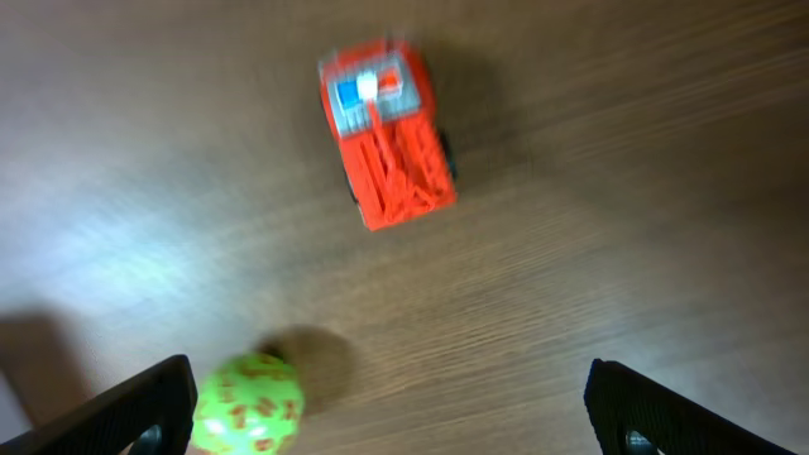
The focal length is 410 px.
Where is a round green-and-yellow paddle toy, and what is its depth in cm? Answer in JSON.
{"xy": [248, 411], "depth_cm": 22.6}
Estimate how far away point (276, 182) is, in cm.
27.0
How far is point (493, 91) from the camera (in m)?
0.26
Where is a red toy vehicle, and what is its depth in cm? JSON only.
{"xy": [377, 95], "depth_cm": 19.0}
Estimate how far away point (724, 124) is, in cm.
25.0
